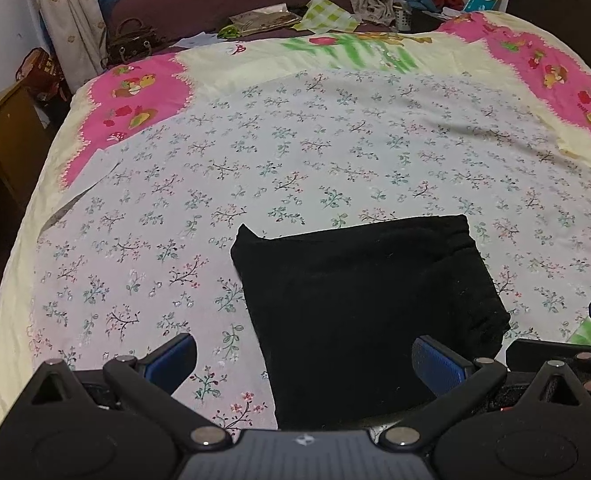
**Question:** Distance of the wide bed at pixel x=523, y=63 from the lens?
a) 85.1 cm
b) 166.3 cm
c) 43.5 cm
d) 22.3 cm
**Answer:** a

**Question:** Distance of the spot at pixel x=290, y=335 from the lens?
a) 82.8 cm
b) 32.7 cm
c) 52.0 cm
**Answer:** b

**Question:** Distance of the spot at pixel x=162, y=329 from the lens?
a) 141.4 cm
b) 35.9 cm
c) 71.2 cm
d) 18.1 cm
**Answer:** b

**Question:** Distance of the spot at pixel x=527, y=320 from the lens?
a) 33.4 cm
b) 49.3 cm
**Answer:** a

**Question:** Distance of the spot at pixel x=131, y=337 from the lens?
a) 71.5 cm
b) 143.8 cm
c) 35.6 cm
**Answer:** c

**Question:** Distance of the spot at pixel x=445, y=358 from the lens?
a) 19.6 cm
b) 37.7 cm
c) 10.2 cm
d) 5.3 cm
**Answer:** c

